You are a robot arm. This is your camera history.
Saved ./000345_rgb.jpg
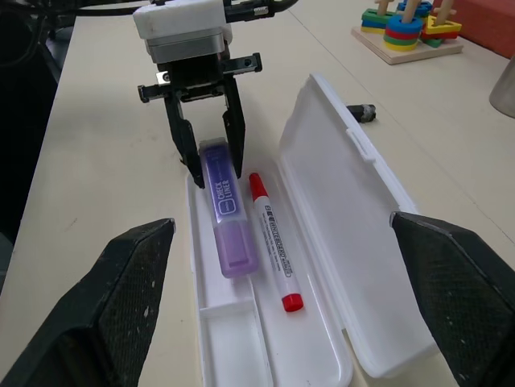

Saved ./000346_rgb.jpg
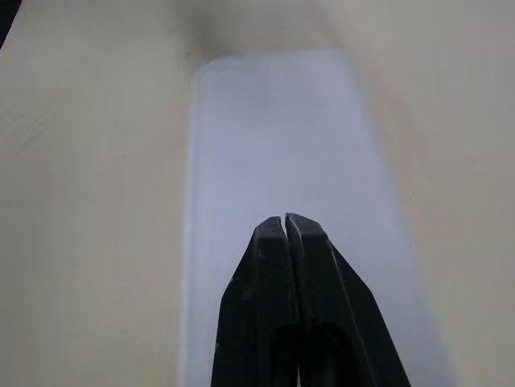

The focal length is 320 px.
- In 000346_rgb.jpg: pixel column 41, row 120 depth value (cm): 19
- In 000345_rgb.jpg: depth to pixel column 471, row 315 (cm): 7
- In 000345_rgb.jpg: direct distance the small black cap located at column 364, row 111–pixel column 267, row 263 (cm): 21
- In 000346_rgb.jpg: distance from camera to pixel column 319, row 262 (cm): 7
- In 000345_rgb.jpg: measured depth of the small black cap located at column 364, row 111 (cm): 35
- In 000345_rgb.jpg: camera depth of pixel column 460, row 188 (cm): 30
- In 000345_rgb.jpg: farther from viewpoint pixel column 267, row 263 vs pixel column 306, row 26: pixel column 306, row 26
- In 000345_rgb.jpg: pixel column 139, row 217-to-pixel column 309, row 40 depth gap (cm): 24
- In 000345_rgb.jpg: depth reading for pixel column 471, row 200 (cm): 29
